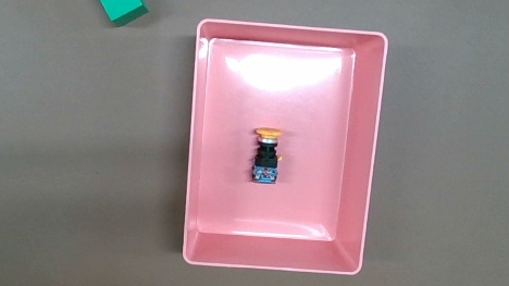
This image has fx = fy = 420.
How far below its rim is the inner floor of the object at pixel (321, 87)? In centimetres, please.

9.1

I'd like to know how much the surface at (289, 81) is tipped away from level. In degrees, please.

1

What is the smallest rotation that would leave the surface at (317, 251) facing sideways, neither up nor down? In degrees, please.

5

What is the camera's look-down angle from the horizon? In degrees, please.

82

